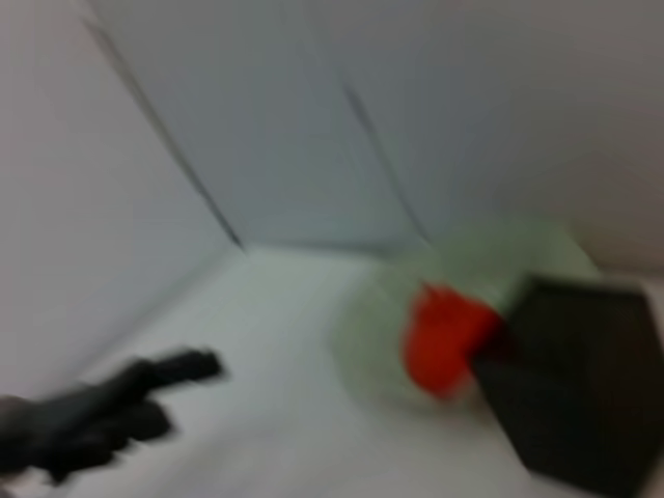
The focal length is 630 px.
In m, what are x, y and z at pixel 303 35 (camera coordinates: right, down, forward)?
(-0.035, -0.209, 0.615)

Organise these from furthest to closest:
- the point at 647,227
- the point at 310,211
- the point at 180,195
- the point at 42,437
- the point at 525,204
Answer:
1. the point at 180,195
2. the point at 310,211
3. the point at 525,204
4. the point at 647,227
5. the point at 42,437

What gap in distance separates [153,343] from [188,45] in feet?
1.38

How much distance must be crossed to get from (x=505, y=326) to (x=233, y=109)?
20.26 inches

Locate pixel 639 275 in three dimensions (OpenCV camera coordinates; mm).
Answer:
(243, 20, 512)

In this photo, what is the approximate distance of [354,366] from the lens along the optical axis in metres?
0.52

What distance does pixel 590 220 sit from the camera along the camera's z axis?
0.51m

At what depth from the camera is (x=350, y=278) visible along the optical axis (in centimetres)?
78.9

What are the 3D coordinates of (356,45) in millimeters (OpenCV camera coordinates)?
(16, -187, 574)

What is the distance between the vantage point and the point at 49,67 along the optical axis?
0.82m

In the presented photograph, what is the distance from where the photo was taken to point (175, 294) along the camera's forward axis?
0.94m

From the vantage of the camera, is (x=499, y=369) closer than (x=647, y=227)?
Yes

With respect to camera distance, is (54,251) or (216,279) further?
(216,279)

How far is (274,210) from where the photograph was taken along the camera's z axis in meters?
0.86

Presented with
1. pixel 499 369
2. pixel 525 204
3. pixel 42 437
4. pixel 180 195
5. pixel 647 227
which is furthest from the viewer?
pixel 180 195

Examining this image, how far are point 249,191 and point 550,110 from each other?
492 mm

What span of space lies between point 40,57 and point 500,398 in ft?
2.42

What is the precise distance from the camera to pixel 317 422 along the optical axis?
1.850ft

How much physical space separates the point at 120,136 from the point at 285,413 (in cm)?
48.7

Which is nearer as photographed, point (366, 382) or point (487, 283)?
point (366, 382)

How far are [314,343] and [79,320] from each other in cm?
36.9

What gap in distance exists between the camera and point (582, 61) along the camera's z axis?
1.431 ft

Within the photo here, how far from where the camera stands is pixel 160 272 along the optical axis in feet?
3.03
